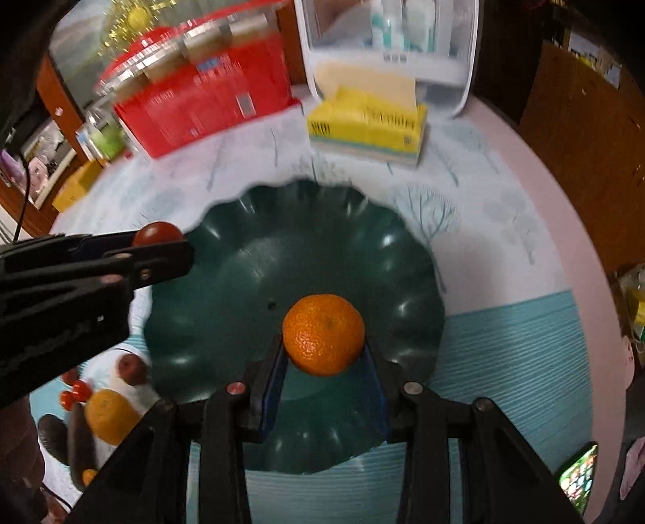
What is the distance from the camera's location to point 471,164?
24.8 centimetres

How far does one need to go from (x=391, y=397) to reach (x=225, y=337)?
0.15 meters

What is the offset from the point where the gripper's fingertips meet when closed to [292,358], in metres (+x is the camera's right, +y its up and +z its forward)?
(-0.014, 0.002, -0.030)

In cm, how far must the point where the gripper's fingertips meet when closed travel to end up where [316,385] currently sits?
4.7

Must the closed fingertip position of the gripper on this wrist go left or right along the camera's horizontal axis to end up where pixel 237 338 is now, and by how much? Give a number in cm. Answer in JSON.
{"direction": "left", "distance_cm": 6.7}

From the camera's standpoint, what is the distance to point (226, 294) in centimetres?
19.5

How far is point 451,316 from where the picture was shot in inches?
6.81

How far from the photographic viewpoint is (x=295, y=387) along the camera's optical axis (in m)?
0.16

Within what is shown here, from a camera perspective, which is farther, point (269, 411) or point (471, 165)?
point (471, 165)

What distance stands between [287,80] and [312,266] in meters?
0.33

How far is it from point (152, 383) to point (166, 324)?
5.4 cm

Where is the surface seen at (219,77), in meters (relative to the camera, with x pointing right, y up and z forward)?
(-0.150, 0.287, 0.243)

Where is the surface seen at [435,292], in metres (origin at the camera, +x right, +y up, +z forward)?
(0.077, -0.010, 0.157)

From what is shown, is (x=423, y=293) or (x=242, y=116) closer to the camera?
(x=423, y=293)

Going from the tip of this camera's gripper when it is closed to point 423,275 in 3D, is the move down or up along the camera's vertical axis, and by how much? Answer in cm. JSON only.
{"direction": "up", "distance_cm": 3.8}

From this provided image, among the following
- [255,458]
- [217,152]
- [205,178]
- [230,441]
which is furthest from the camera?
[217,152]

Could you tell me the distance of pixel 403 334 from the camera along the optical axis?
155mm

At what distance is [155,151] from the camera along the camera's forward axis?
31.9cm

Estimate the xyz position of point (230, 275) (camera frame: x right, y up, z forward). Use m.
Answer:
(-0.080, 0.001, 0.203)

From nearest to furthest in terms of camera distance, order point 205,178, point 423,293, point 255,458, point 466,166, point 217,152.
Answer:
point 255,458, point 423,293, point 466,166, point 205,178, point 217,152

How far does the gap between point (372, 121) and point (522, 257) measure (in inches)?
8.23

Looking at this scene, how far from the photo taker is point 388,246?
0.608ft

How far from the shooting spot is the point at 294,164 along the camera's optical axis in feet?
0.88

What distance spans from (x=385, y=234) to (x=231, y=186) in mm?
191

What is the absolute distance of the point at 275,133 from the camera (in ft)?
1.02

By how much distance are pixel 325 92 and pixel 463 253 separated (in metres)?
0.24

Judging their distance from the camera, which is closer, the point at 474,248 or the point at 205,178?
the point at 474,248
